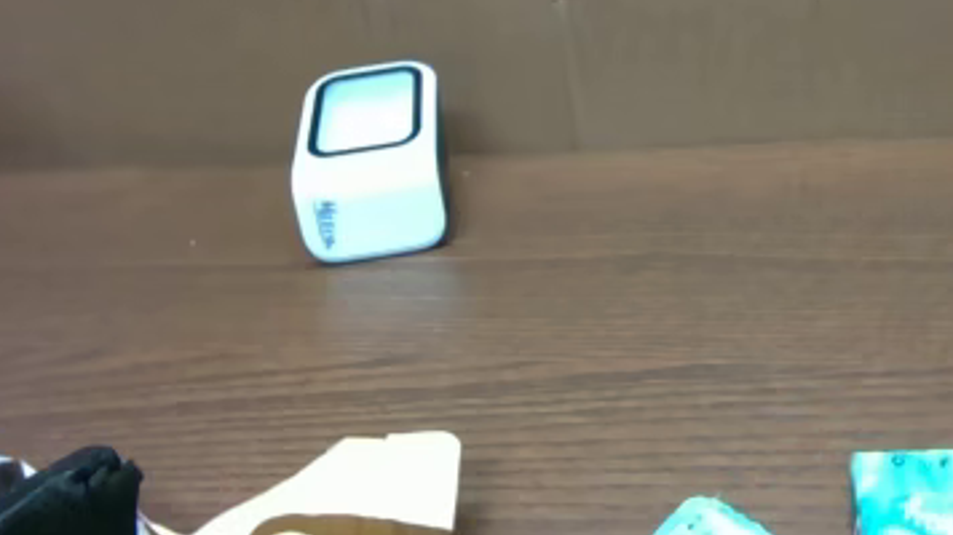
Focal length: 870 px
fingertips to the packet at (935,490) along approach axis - 14.6 cm
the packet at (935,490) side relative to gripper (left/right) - right
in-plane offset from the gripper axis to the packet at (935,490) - right by 11.1 cm, down by 14.2 cm
